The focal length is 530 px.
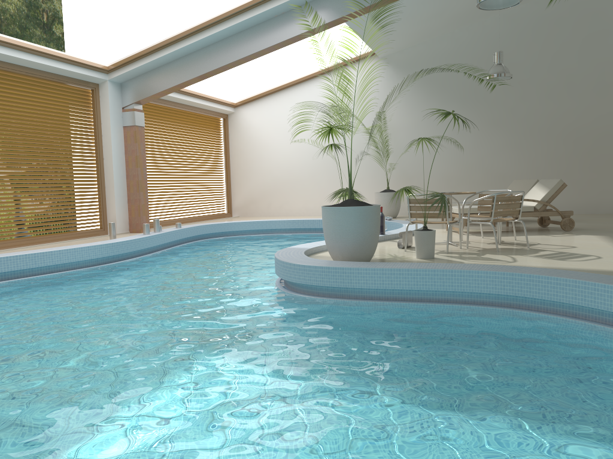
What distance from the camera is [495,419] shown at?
8.35ft

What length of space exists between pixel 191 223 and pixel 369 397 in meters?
10.9

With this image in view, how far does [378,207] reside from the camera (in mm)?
5783

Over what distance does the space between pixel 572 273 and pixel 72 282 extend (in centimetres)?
570

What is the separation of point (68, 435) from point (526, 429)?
214 centimetres

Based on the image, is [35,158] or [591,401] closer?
[591,401]

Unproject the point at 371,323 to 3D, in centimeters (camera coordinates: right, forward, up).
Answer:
(53, 434, -77)

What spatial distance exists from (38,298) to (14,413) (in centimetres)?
332

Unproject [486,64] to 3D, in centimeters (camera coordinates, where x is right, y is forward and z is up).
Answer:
(442, 1301, 404)

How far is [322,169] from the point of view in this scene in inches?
578

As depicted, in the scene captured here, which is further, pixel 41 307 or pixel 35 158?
pixel 35 158

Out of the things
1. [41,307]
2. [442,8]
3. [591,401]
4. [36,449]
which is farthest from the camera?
[442,8]

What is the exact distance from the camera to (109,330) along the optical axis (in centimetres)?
436

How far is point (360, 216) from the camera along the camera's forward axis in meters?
5.64

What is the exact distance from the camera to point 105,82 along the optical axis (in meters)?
10.5

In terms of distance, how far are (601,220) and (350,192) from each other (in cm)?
706

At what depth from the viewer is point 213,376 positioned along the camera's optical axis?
324 centimetres

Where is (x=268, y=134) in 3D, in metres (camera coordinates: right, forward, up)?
(-1.08, 15.14, 2.71)

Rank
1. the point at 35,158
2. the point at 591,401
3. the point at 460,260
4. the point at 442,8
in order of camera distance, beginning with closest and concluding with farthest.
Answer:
1. the point at 591,401
2. the point at 460,260
3. the point at 35,158
4. the point at 442,8

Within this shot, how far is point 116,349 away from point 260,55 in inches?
290

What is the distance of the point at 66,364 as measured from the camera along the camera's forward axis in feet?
11.6

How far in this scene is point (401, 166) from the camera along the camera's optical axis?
13938 millimetres
